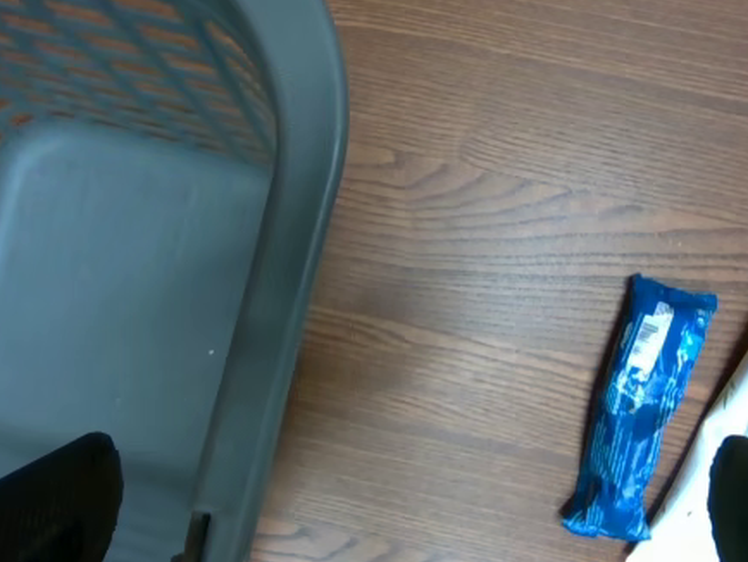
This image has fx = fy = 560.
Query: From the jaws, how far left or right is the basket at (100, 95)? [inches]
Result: About 7.1 inches left, I think.
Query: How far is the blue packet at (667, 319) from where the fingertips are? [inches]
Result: 13.4 inches away.
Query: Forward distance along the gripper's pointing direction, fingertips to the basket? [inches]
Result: Approximately 10.5 inches.
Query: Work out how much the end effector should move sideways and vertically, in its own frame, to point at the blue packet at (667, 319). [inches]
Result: You'd move 7.0 inches right and 5.0 inches down.
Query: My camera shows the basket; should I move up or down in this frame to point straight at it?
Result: Up, in its own frame.
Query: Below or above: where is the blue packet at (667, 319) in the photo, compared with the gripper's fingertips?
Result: In the photo, the blue packet at (667, 319) is above the gripper's fingertips.
